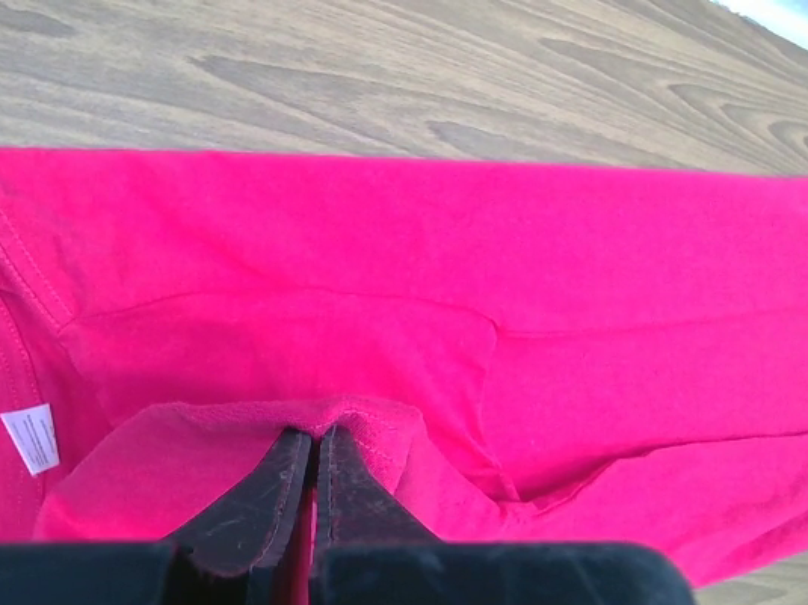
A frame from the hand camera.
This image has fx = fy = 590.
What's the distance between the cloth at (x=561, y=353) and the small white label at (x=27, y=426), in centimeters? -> 27.0
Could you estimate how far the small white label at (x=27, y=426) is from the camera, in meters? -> 0.230
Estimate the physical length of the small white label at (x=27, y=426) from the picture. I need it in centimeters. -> 2.6
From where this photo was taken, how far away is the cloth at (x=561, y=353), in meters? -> 0.334
